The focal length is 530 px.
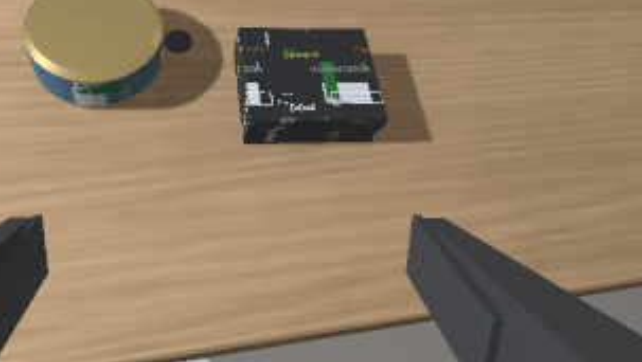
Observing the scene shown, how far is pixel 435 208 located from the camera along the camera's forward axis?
0.347 meters

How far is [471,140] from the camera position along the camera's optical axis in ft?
1.241

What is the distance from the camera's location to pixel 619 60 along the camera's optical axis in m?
0.452

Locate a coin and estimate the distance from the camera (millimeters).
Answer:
[179, 41], 348 millimeters

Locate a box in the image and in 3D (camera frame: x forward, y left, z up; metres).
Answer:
[306,85], at (0.326, 0.011, 0.060)

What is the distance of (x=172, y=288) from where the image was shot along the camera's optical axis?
0.281 m

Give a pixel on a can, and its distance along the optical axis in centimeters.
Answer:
(94, 41), 29.2 centimeters

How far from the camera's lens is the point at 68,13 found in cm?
29.6

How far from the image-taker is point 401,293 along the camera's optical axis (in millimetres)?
317
